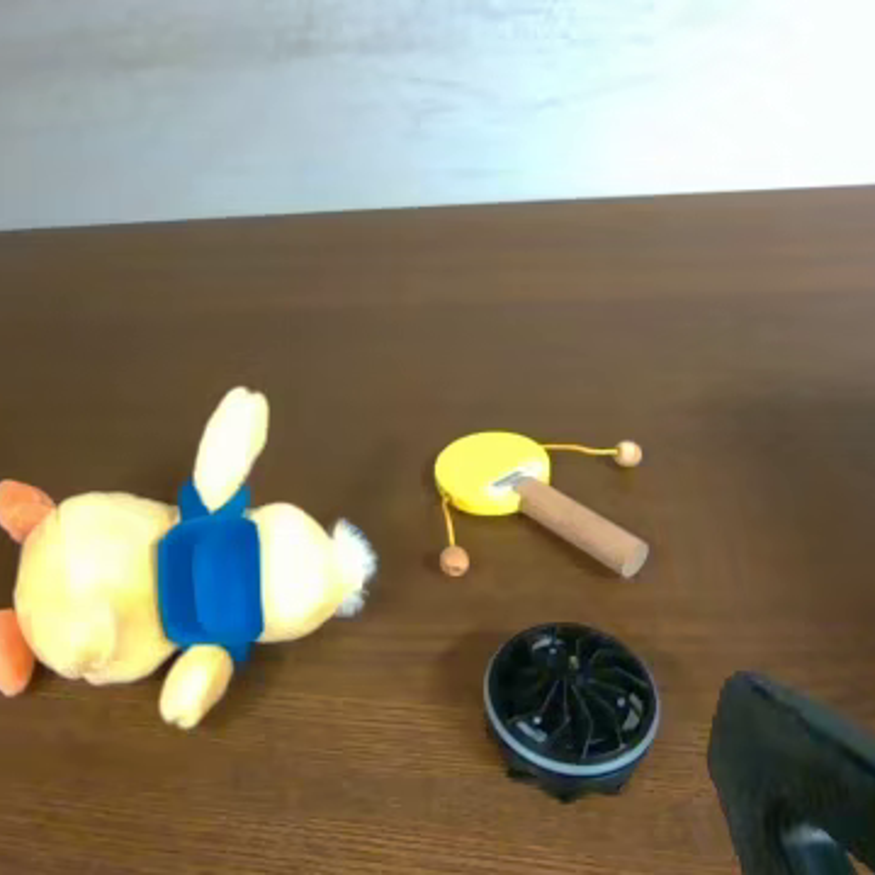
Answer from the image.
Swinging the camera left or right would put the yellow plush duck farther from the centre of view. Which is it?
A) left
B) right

B

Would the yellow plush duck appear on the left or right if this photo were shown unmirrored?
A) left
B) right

A

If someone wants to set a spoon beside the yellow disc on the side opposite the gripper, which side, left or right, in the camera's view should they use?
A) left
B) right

B

